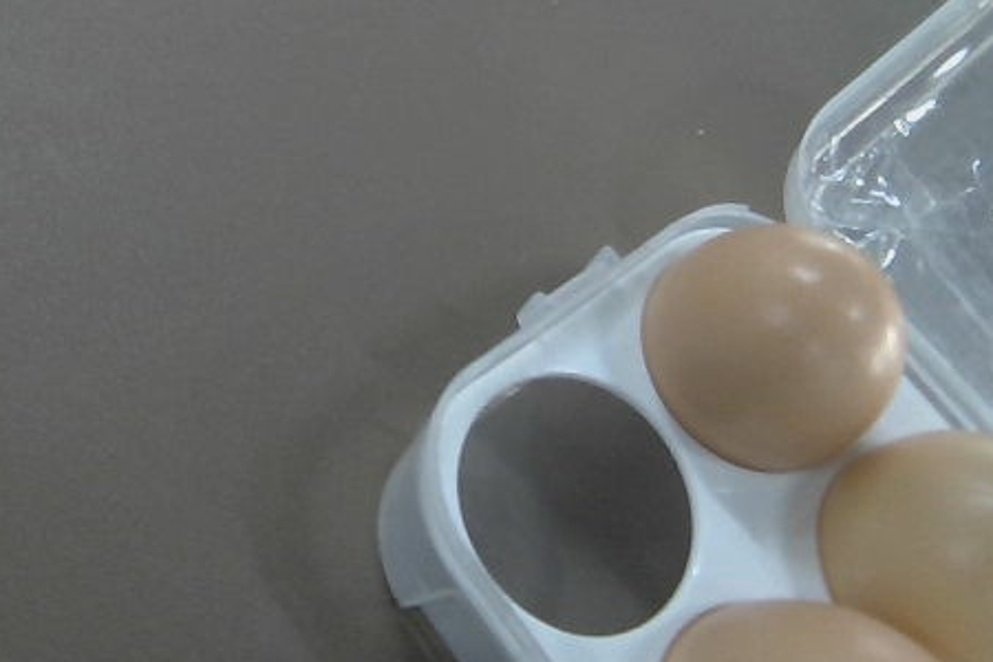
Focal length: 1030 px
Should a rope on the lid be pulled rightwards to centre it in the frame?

no

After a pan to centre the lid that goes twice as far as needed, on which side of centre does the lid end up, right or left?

left

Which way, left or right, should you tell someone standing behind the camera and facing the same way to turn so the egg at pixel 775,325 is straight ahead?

right

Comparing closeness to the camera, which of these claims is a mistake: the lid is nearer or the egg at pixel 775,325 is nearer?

the lid is nearer

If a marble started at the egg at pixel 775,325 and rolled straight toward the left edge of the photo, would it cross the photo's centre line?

yes

